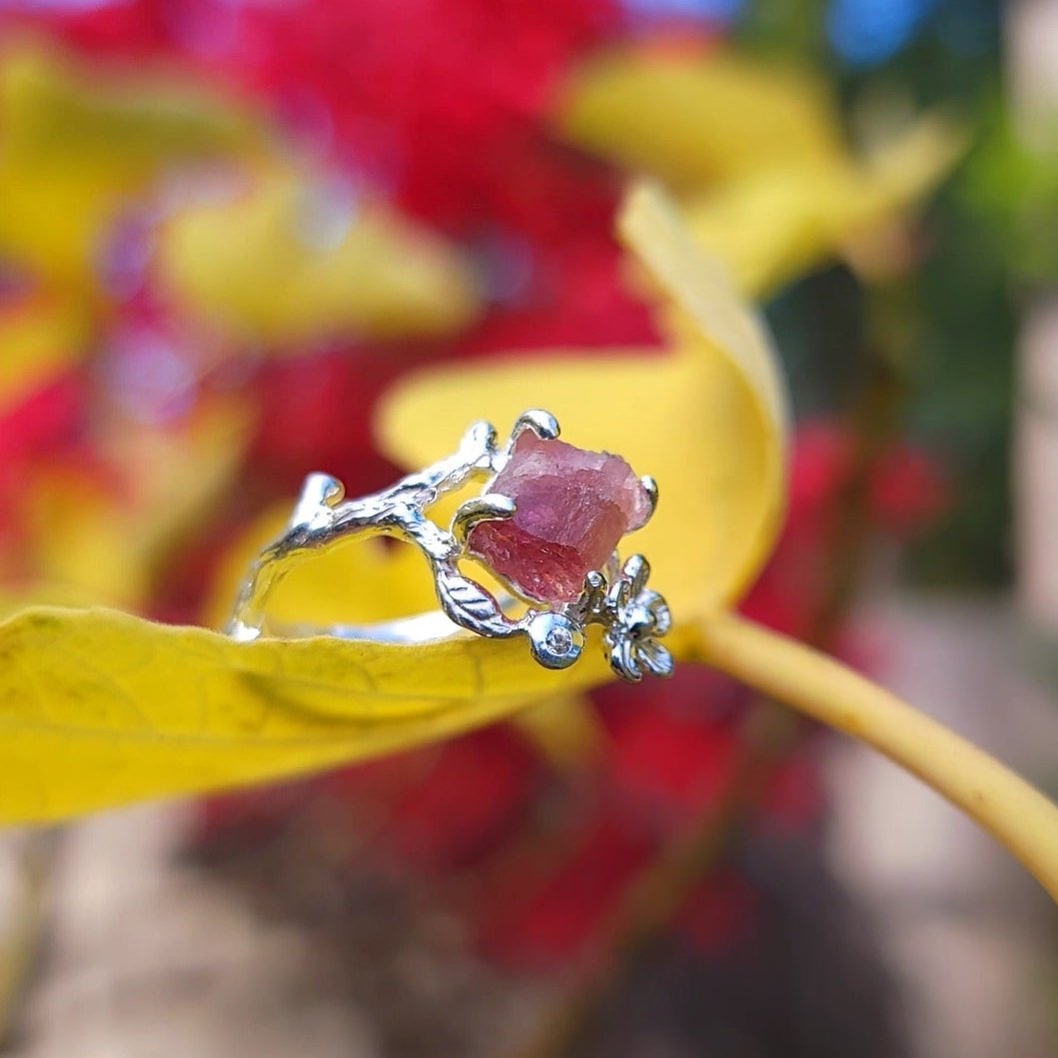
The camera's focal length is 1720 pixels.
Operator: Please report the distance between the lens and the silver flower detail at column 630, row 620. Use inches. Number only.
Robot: 3.3
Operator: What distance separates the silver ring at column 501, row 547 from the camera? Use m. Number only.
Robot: 0.087
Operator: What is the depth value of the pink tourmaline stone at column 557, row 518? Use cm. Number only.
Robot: 8.5
